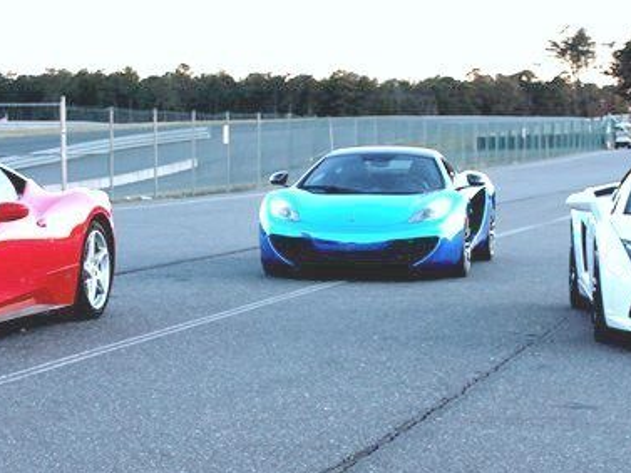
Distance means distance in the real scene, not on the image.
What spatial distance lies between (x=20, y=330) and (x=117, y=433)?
4113 mm

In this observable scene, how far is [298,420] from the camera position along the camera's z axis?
730 centimetres

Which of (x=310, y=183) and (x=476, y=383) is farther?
(x=310, y=183)

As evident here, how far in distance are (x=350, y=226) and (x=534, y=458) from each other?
26.8 ft

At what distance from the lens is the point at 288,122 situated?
4417cm

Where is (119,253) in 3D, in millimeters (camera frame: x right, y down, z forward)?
(-2081, 178, 18260)

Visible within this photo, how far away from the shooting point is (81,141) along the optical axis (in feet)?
147

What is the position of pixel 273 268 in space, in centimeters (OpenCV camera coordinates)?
(-36, 28, 1491)

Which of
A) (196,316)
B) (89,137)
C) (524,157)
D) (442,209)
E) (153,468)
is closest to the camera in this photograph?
(153,468)

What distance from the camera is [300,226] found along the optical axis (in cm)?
1467

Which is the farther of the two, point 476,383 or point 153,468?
point 476,383

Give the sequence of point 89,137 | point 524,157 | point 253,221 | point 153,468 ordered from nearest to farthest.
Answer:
1. point 153,468
2. point 253,221
3. point 89,137
4. point 524,157

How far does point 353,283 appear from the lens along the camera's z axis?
14362 mm

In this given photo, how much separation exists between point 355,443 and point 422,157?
9509 millimetres

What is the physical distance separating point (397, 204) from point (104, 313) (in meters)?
3.77

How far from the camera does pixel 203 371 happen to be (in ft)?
28.9

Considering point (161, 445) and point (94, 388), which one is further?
point (94, 388)

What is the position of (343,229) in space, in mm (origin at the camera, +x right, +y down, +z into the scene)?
(240, -57, 14537)

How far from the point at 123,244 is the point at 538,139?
5924 centimetres

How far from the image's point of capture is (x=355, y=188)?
15.7m

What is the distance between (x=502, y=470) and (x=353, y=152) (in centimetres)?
1018

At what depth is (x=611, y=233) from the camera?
1020cm

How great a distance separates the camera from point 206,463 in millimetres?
6296
